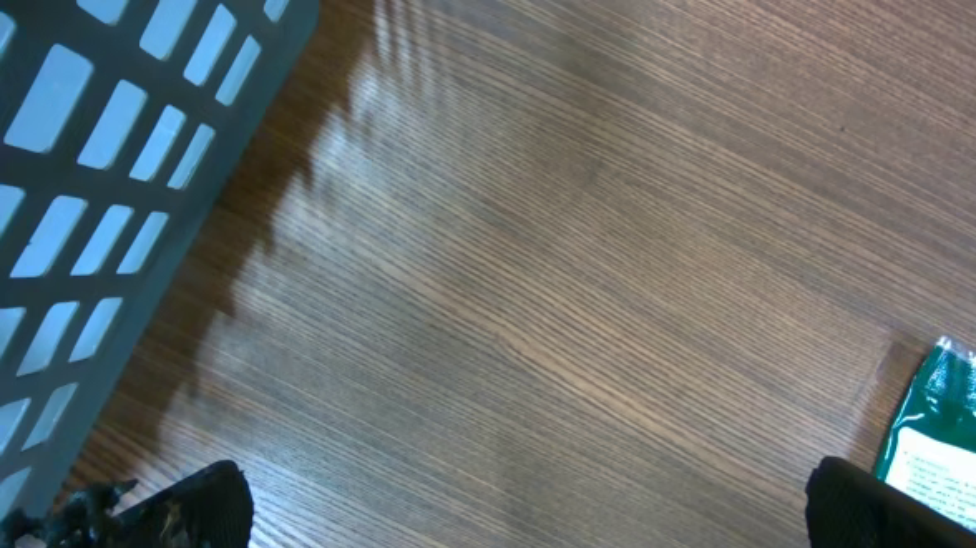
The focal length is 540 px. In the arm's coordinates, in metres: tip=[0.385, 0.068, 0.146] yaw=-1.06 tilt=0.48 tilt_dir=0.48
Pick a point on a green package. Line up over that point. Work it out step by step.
Green package: pixel (971, 447)
Where the gripper would land: (524, 378)
Gap right in the image ≈ 0.212 m
Gap up in the image ≈ -0.031 m
Image right, in the arm's axes = (cos(yaw), sin(yaw)) = (cos(-1.06), sin(-1.06)) = (0.489, -0.872)
Image up, in the arm's axes = (-sin(yaw), cos(yaw)) = (0.872, 0.489)
Move = gap right × image right + gap up × image up = 0.212 × (0.489, -0.872) + (-0.031) × (0.872, 0.489) = (0.077, -0.200) m
Goal = tip + move = (0.385, 0.068) + (0.077, -0.200) = (0.462, -0.132) m
Distance to move = √(0.077² + (-0.200)²) = 0.214 m
Lined up to begin with (within 0.02 m)? 0.214 ≥ 0.02, so no
